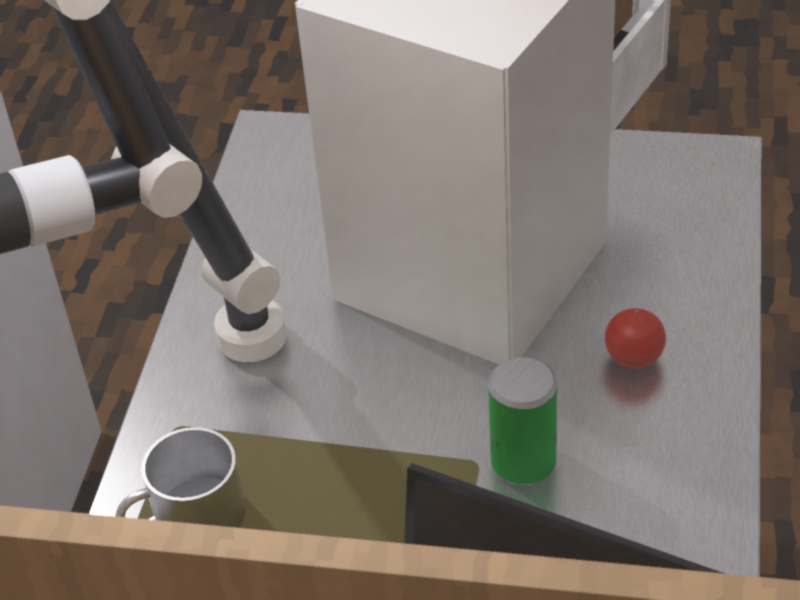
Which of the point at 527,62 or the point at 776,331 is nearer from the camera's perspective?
the point at 527,62

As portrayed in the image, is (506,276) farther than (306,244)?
No

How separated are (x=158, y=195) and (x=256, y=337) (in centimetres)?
32.3

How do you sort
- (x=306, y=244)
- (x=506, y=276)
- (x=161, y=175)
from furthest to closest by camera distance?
(x=306, y=244) → (x=506, y=276) → (x=161, y=175)

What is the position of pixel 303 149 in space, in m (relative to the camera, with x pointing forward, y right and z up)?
(1.977, -0.120, 0.187)

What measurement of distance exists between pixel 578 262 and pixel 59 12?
2.223ft

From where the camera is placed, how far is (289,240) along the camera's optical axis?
1859mm

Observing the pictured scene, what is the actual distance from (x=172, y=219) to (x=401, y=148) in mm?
1447

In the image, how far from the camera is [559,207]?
5.422ft

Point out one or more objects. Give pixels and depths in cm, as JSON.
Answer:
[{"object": "mug", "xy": [191, 475], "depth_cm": 160.1}]

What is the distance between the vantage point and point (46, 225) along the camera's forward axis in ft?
4.497

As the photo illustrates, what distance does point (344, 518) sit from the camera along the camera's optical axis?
1.562 m

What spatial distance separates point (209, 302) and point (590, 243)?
0.432 meters

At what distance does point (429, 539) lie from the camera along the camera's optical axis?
4.546ft

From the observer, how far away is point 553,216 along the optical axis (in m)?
1.646

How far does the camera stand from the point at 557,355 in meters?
1.701

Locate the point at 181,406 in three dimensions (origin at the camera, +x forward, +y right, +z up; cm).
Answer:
(168.3, -23.1, -11.2)

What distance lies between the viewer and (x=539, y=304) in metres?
1.698
